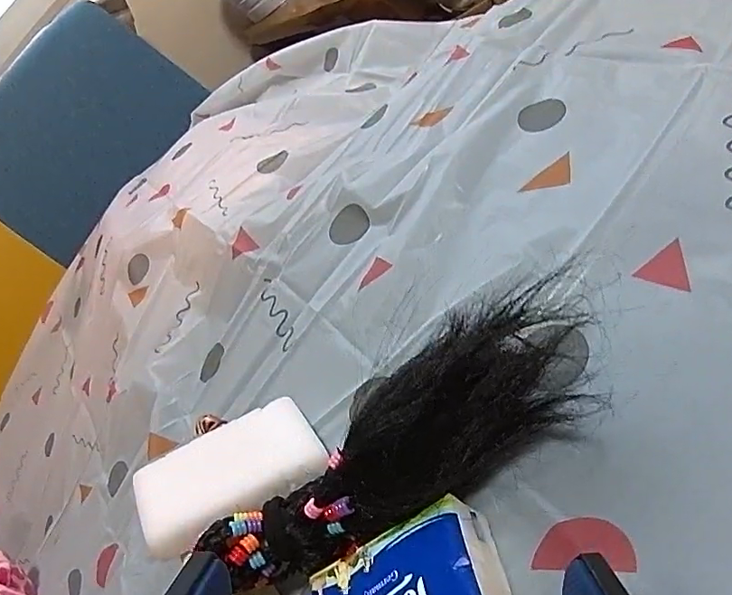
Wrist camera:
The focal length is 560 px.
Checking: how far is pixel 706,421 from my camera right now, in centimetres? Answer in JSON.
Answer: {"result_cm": 16.3}
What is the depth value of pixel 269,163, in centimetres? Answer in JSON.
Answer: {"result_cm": 48.2}
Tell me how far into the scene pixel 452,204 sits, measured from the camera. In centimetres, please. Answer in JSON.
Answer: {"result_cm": 31.8}
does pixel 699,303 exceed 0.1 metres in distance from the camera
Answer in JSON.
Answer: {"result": true}
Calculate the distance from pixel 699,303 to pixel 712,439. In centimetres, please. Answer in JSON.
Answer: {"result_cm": 5.7}
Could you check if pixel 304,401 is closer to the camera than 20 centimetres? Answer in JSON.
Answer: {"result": false}
